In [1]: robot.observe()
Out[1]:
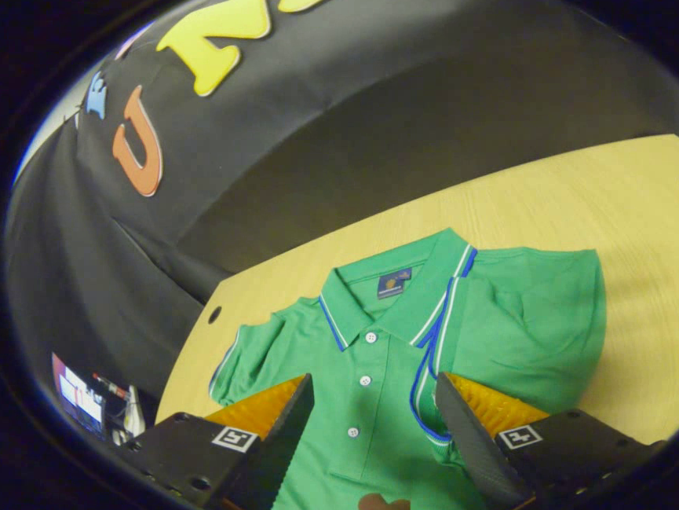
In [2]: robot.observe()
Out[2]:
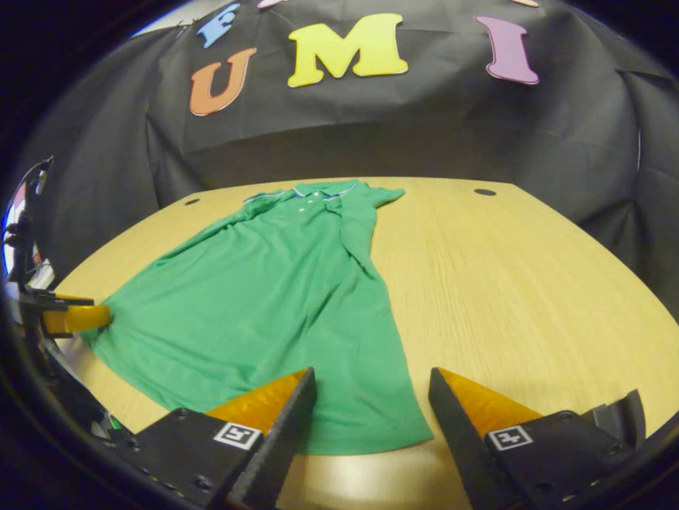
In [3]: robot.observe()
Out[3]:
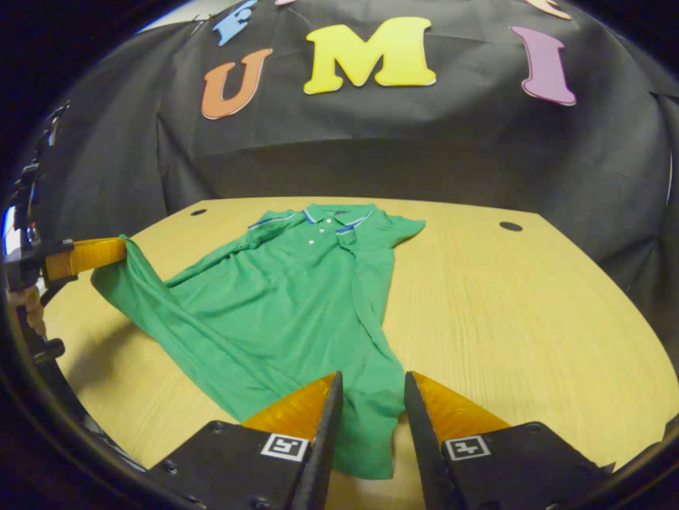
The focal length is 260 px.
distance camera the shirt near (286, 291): about 31 cm
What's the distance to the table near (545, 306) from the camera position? about 23 cm
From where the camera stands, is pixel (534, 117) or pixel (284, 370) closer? pixel (284, 370)
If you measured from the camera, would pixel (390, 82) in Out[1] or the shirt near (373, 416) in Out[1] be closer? the shirt near (373, 416) in Out[1]
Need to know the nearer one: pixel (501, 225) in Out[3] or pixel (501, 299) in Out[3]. pixel (501, 299) in Out[3]
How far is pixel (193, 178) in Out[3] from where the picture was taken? about 78 cm
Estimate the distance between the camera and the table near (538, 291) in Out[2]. about 20 cm
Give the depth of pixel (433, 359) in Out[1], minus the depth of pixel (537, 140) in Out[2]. -32 cm
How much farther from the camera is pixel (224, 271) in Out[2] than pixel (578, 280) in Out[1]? 20 cm
